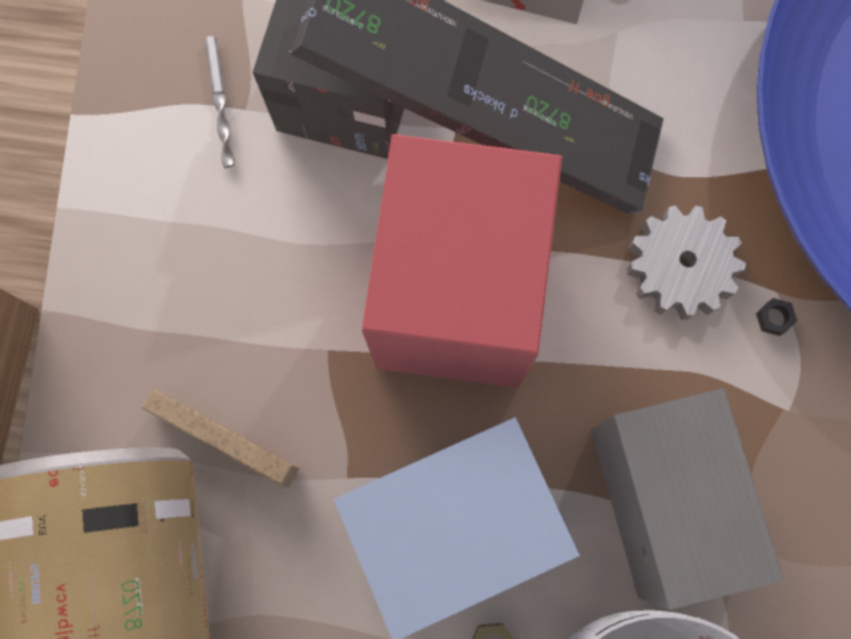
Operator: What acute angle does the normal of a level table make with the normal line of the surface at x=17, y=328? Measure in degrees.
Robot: 90
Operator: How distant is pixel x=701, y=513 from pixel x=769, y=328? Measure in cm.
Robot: 9.5
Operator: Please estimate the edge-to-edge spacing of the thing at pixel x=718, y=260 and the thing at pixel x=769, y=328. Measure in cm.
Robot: 1.2
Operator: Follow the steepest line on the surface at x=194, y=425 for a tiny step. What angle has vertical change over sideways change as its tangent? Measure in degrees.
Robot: 1
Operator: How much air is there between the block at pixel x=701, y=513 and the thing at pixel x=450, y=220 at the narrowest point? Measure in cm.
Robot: 3.3
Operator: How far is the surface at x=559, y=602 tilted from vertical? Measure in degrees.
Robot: 90
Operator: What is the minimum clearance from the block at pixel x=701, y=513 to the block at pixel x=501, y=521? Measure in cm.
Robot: 2.6
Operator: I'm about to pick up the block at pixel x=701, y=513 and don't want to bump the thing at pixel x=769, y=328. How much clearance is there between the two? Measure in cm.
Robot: 4.3
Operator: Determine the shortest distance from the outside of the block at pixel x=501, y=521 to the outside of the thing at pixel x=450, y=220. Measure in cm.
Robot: 1.9
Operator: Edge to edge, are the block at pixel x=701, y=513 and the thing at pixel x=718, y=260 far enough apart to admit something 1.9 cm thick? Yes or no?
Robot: Yes.
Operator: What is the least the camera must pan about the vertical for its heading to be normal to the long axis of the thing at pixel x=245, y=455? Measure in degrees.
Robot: 28
